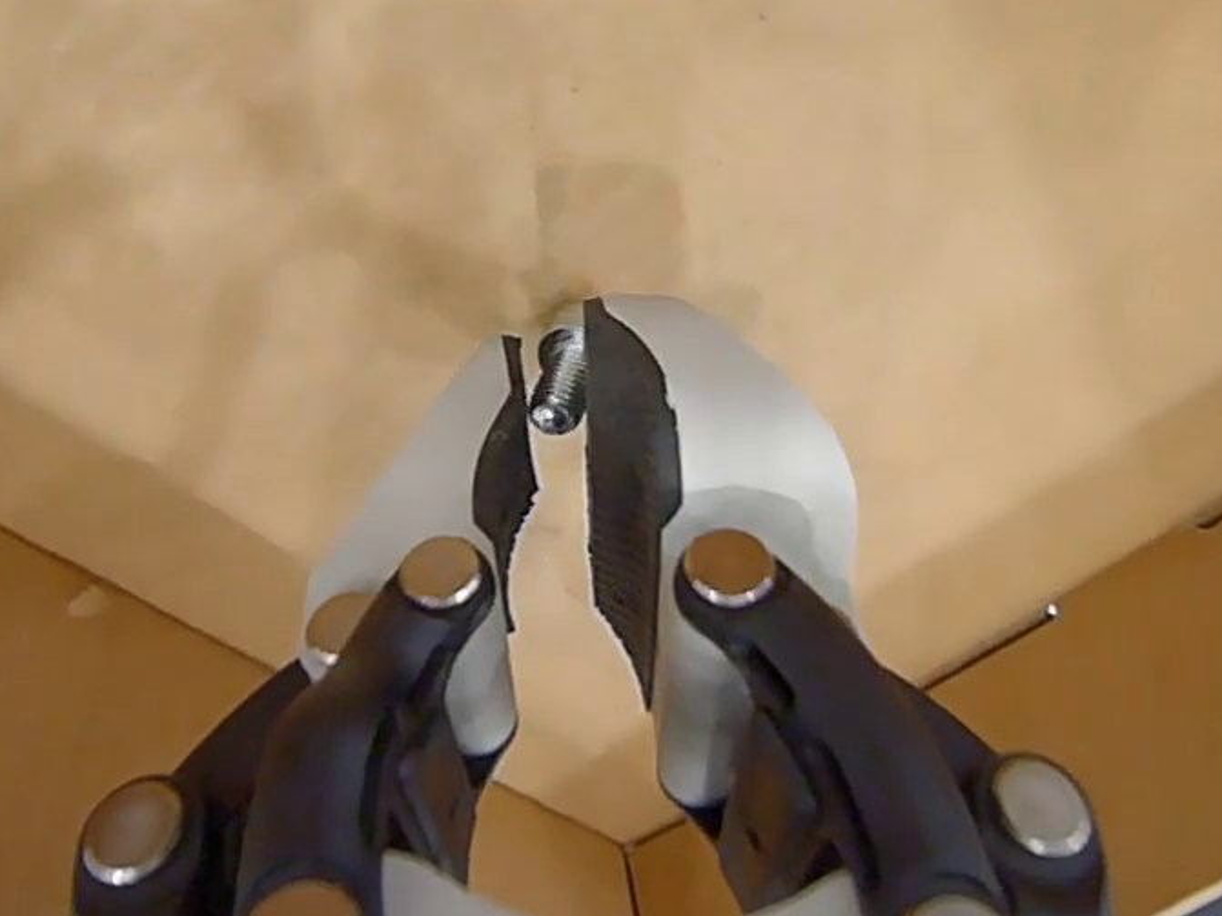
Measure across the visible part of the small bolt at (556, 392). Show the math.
True size ≈ 1.7 cm
Opposite edges: (555, 436), (559, 327)
Size in pixels = √((559 - 555)² + (436 - 327)²) = 109 px
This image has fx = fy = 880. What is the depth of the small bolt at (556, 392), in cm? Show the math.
Depth = focal length × true size / size in pixels = 880 × 1.7 / 109 = 13.7 cm
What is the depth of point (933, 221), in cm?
13.8
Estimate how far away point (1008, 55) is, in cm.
12.4
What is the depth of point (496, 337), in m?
0.128
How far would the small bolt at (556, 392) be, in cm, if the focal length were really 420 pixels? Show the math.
Depth = focal length × true size / size in pixels = 420 × 1.7 / 109 = 6.6 cm
